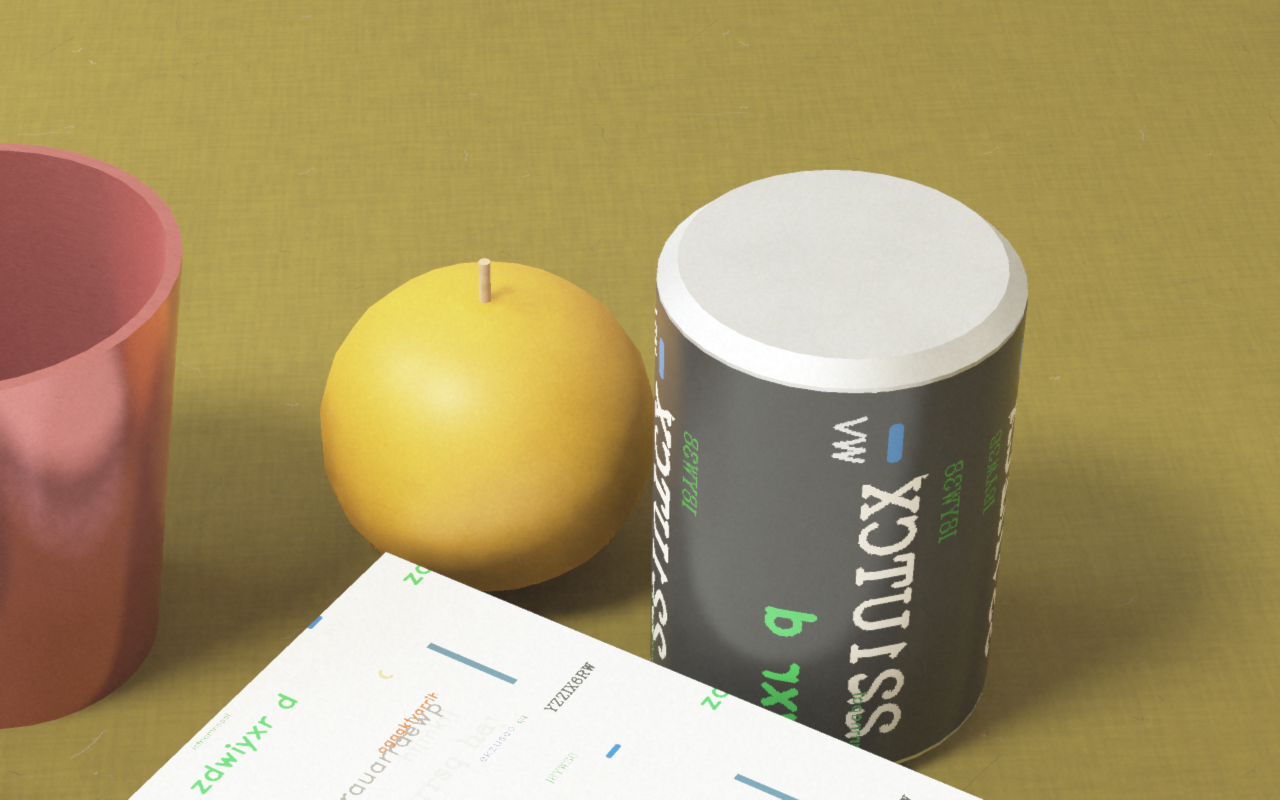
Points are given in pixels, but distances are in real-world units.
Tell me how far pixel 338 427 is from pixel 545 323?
51mm

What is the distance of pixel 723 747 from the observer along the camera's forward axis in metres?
0.595

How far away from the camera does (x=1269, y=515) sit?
27.50 inches

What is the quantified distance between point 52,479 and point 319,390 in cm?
14.9

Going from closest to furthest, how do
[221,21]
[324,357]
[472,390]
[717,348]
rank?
[717,348] < [472,390] < [324,357] < [221,21]

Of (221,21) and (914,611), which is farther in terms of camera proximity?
(221,21)

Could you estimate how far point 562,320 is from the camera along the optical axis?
64.4 cm

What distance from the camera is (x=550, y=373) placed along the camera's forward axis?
2.081 feet

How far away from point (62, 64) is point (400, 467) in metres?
0.275

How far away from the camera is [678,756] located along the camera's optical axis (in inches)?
23.34

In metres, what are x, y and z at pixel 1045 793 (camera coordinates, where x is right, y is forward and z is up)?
(0.086, 0.624, -0.083)

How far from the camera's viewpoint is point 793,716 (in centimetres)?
61.3

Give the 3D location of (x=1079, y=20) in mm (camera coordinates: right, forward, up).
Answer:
(131, 882, 113)

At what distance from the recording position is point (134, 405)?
597 mm

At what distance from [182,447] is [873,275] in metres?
0.208

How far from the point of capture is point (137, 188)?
24.56 inches

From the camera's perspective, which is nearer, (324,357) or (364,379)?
(364,379)
